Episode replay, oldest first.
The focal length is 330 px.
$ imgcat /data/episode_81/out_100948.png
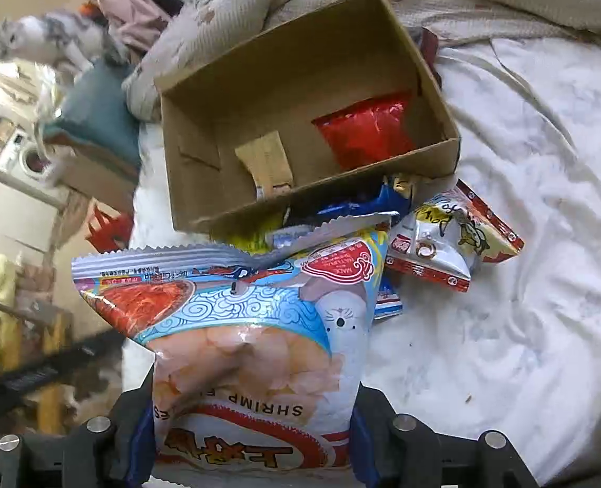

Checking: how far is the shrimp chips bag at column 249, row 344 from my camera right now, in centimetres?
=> 8.1 centimeters
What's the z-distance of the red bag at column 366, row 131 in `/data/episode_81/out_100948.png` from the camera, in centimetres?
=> 29.2 centimeters
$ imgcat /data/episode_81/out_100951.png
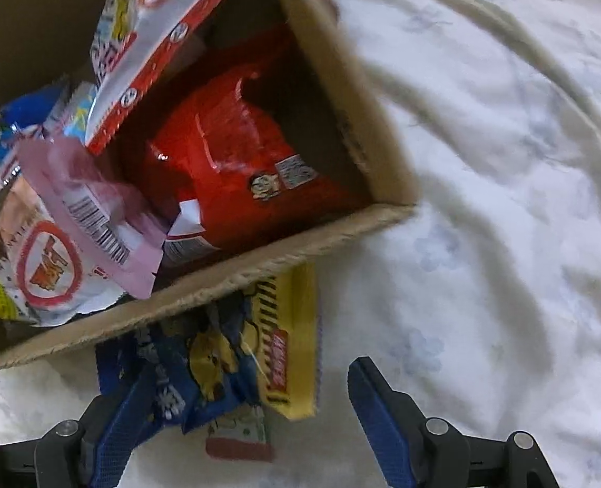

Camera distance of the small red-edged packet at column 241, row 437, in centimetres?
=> 13.7 centimeters
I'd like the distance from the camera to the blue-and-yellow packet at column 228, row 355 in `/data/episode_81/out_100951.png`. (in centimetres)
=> 10.3 centimeters
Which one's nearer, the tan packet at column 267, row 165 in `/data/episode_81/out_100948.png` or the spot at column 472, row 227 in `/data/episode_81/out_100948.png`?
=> the spot at column 472, row 227 in `/data/episode_81/out_100948.png`
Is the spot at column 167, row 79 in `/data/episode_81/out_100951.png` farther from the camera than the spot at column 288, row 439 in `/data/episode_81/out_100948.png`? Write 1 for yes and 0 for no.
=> 1
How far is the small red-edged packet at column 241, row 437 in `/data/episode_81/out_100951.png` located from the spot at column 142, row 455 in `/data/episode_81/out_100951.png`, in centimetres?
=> 7.5 centimeters
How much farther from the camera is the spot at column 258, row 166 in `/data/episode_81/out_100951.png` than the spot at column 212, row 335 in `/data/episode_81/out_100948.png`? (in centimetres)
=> 3.1 centimeters
